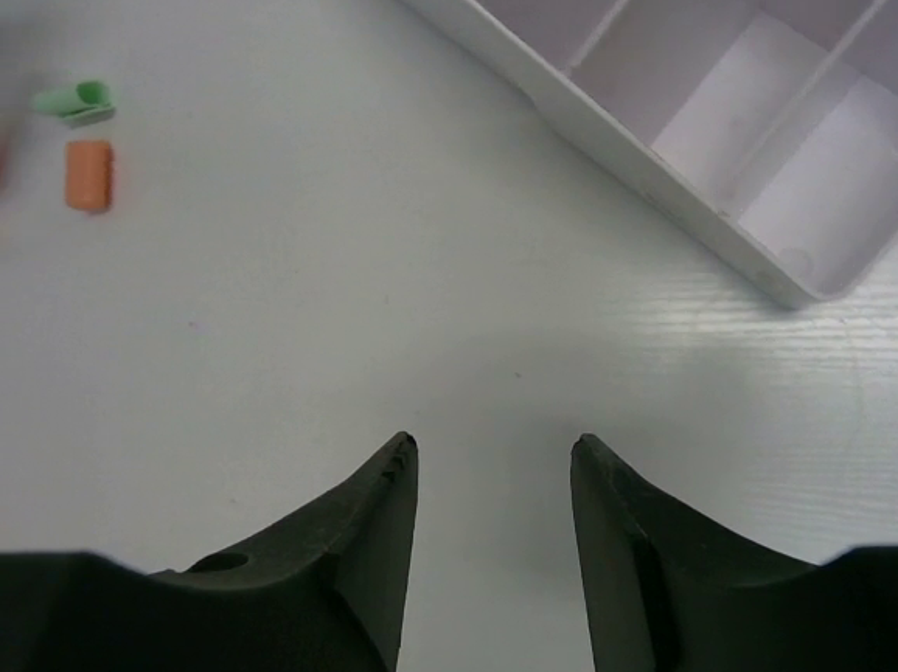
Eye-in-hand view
Which side edge, left or right, could the green marker at (84,103) reach only after the longer sideways trip?
right
Which thirds line could the white organiser at (790,114) reach without crossing the centre of the frame: right or left?
right
